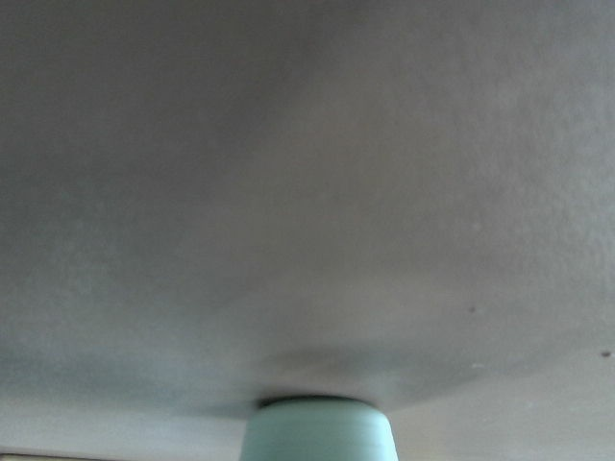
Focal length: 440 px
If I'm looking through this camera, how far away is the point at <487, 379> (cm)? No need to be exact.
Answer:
Close to 14 cm.
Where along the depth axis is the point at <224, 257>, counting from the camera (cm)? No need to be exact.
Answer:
Its depth is about 8 cm.
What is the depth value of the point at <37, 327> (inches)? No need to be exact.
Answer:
The camera is 4 in from the point at <37, 327>.
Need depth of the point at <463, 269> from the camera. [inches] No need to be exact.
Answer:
Close to 3 in.
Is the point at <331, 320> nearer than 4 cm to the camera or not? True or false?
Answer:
false
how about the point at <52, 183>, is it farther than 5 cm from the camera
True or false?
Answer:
true
